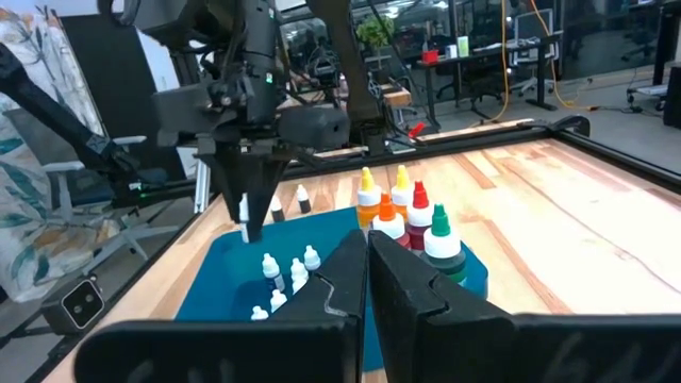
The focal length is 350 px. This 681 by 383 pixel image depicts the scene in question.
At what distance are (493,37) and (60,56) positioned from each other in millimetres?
4012

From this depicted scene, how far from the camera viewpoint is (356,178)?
0.720 metres

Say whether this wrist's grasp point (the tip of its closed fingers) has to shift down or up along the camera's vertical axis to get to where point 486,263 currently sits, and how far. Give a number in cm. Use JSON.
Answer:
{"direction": "down", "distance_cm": 5.9}

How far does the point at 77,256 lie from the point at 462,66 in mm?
4137

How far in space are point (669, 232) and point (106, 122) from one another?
8.755 ft

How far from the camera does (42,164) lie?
6.602ft

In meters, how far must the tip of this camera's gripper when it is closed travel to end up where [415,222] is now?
0.207

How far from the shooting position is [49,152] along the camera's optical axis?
2031 mm

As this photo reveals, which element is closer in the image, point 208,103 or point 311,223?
point 208,103

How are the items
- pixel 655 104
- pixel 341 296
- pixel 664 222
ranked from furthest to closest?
1. pixel 655 104
2. pixel 664 222
3. pixel 341 296

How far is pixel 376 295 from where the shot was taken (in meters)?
0.093

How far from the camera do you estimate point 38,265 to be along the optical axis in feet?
6.583

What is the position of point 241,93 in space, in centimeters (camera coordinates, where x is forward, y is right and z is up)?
(27.1, -7.7, 7.8)

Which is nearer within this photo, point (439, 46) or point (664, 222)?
point (664, 222)

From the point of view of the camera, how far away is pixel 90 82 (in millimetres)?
2130

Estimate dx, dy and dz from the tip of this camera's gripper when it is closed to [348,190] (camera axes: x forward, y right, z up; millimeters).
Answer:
(553, 8, 21)

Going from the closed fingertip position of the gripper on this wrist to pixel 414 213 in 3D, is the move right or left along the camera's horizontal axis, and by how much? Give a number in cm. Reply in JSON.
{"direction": "right", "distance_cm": 5.7}

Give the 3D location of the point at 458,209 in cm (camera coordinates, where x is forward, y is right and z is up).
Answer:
(50.9, 17.5, -2.4)

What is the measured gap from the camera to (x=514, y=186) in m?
0.543

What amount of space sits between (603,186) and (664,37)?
206.39 inches

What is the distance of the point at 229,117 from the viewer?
0.882ft

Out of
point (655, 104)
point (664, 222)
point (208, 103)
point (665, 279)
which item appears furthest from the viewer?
point (655, 104)

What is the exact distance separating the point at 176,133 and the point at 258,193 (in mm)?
85

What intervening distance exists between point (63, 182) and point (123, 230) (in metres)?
0.451

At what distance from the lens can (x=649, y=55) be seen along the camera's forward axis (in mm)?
4419

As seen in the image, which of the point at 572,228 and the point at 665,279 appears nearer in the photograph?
the point at 665,279

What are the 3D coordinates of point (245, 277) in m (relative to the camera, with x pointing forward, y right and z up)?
(0.423, -0.115, -0.104)
